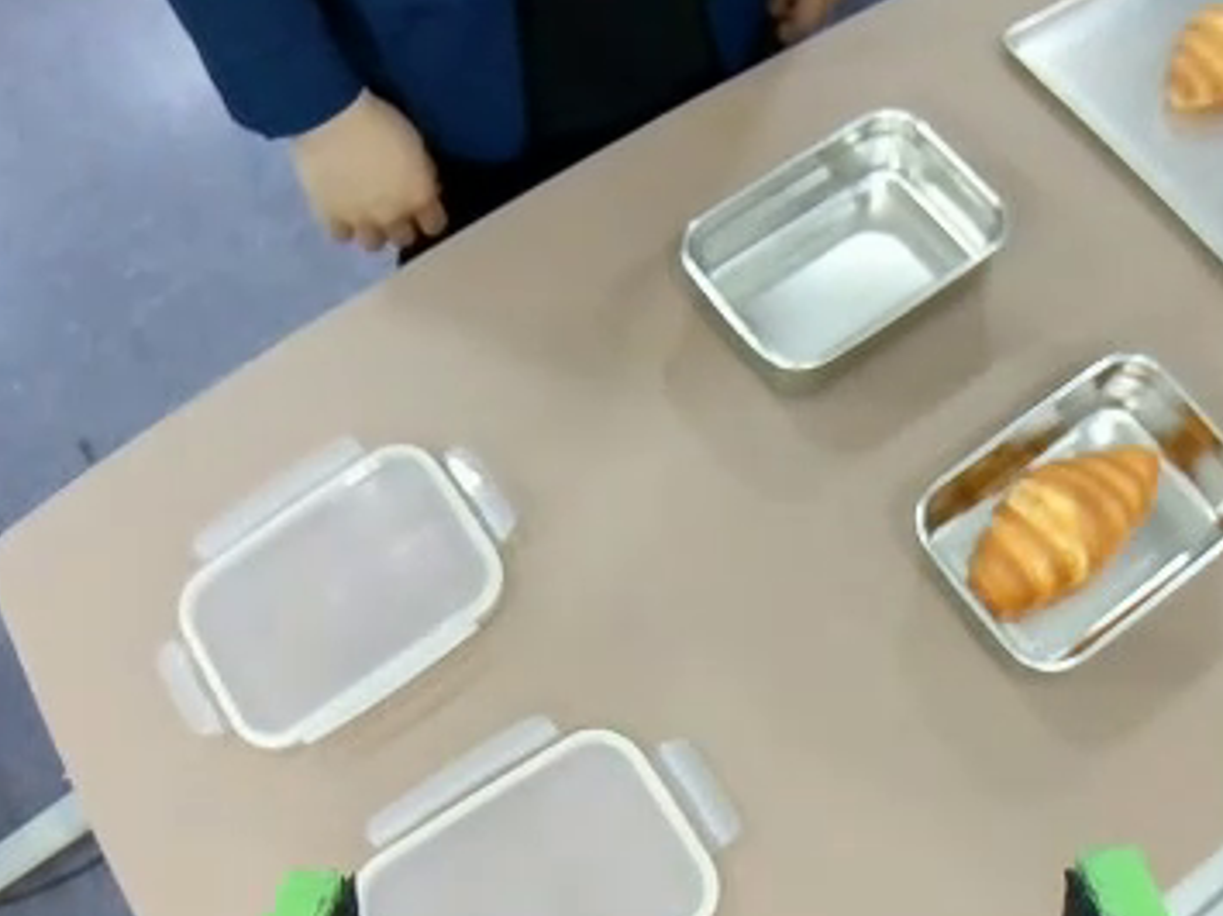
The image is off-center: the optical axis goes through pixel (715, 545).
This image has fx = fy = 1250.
Question: how far is the croissant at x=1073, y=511 from the camera along each axis (x right, y down, z forward)? give three numbers in cm.
Answer: (19.8, -1.9, 67.4)

